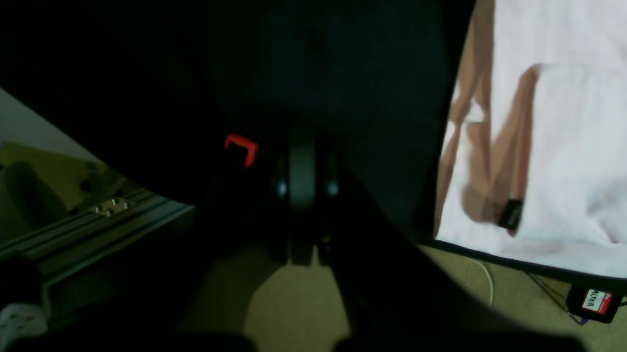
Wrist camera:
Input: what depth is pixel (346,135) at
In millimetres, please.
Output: 226 mm
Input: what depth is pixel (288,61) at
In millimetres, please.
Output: 225 mm
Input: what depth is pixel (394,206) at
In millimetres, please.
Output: 230 mm
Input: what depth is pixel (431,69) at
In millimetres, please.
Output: 188 mm
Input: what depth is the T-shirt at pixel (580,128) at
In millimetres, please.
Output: 157 mm
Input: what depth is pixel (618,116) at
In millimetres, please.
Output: 151 mm
